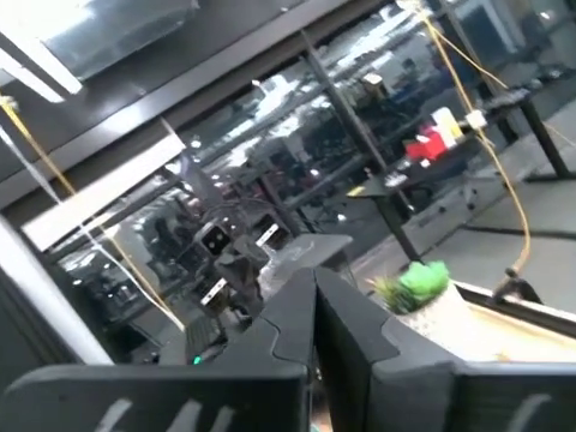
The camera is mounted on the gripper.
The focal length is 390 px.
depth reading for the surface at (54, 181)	3.42m
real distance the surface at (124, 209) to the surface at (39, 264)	0.99m
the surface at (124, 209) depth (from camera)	3.55m
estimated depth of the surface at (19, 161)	3.35m
